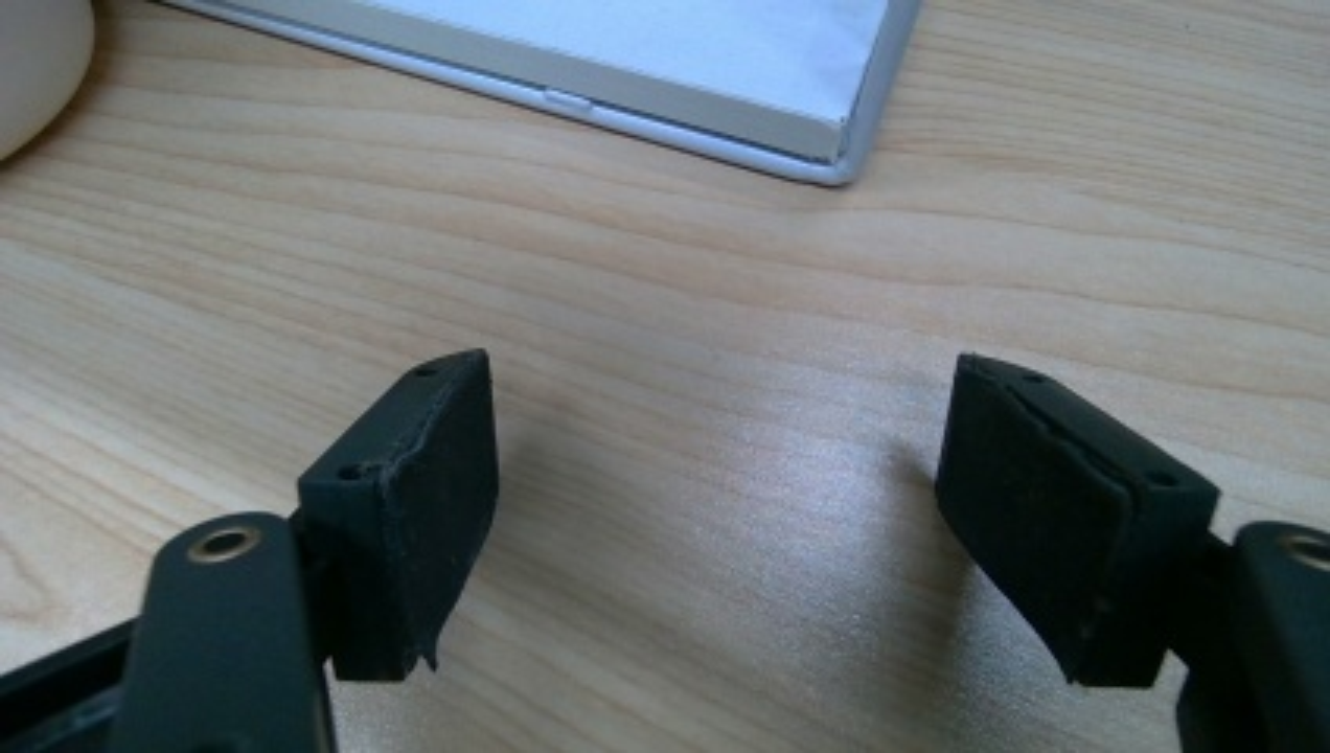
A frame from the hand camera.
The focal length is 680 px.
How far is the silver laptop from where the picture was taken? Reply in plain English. Looks like 12.4 cm.
